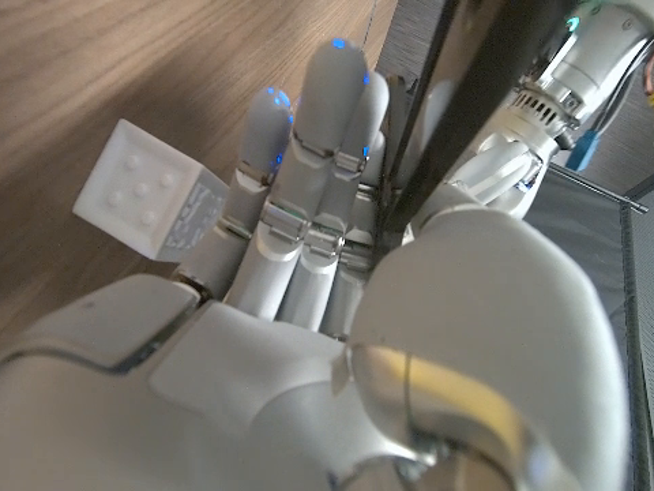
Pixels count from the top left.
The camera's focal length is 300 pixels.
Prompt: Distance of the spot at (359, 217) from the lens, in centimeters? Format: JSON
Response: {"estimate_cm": 10.6}

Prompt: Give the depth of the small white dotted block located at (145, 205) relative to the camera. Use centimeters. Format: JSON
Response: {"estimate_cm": 15.9}

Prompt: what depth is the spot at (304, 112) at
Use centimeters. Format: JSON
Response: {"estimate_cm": 8.3}

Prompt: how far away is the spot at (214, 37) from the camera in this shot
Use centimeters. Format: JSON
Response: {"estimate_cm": 20.4}

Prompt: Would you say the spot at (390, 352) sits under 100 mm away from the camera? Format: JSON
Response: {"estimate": true}

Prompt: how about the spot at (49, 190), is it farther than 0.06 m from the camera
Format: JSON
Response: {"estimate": true}

